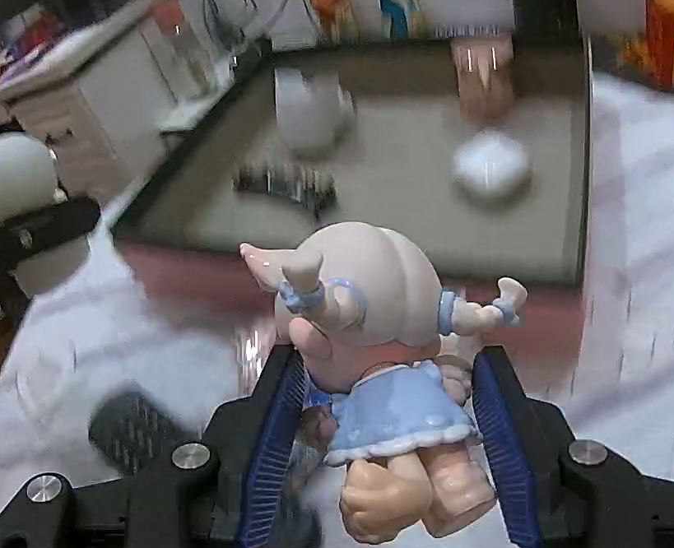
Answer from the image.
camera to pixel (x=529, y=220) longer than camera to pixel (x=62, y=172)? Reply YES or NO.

NO

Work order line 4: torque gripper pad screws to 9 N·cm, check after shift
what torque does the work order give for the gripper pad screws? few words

9 N·cm

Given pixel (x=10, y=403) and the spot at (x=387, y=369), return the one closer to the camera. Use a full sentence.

From the camera's viewpoint, the closer of pixel (x=10, y=403) and the spot at (x=387, y=369) is the spot at (x=387, y=369).

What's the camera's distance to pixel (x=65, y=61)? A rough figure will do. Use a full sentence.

The z-distance from the camera to pixel (x=65, y=61) is 887 mm.

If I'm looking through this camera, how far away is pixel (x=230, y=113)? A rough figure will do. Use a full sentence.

In camera coordinates, pixel (x=230, y=113) has a depth of 396 mm.

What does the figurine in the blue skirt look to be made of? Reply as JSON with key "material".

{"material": "plastic"}

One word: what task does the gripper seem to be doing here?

Grasping

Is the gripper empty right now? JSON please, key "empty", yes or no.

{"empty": "no"}

